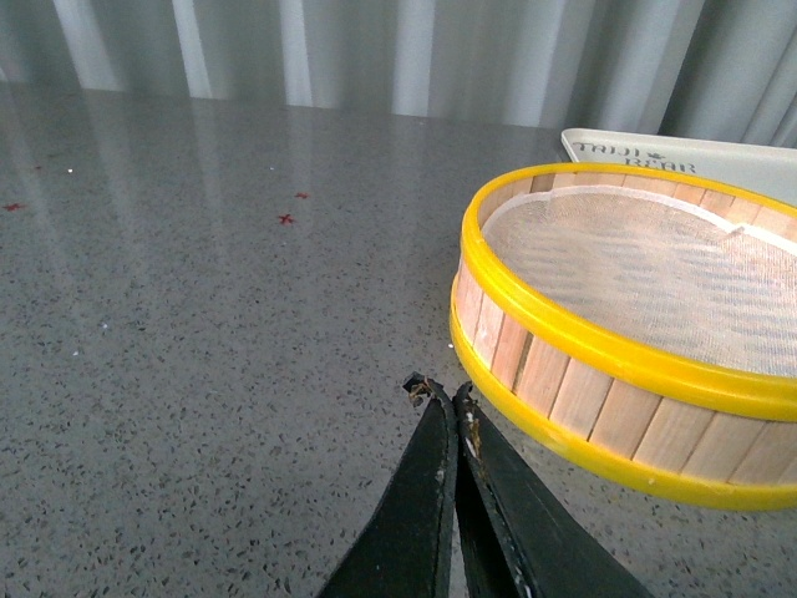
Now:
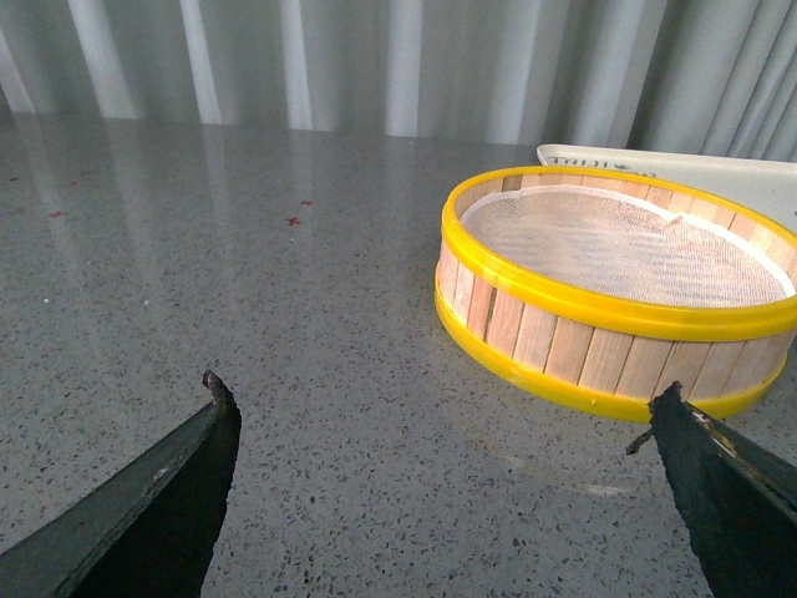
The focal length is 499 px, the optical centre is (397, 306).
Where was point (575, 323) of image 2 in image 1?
[637, 389]
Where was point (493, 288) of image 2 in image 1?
[529, 333]
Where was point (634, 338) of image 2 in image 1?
[715, 414]
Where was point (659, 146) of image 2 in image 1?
[696, 127]
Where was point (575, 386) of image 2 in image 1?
[629, 461]
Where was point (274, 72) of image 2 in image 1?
[270, 42]
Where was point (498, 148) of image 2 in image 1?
[518, 132]
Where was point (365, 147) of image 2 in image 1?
[370, 128]
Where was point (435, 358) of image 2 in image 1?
hidden
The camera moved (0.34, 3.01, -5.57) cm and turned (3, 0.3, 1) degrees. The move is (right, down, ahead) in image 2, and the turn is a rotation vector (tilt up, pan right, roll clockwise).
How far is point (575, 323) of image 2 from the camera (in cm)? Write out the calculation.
Match in image 1: (637, 389)
Lens distortion: small
Corrected for the turn = (637, 389) rotated by (-3, -0.3, -1) degrees = (638, 412)
Shift in y = 412 - 323 = 89 px
Pixels from centre = 412 - 306 = 106 px
Depth = (focal length · move down - pixels from centre · move ahead) / shift = (499 · 3.01 - 106 · (-5.57)) / 89 = (1501.99 - (-590.42)) / 89 = 2092.41 / 89 = 23.5 cm
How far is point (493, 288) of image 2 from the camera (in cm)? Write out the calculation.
Match in image 1: (529, 333)
Lens distortion: small
Corrected for the turn = (529, 333) rotated by (-3, -0.3, -1) degrees = (527, 357)
Shift in y = 357 - 288 = 69 px
Pixels from centre = 357 - 306 = 51 px
Depth = (focal length · move down - pixels from centre · move ahead) / shift = (499 · 3.01 - 51 · (-5.57)) / 69 = (1501.99 - (-284.07)) / 69 = 1786.06 / 69 = 25.9 cm
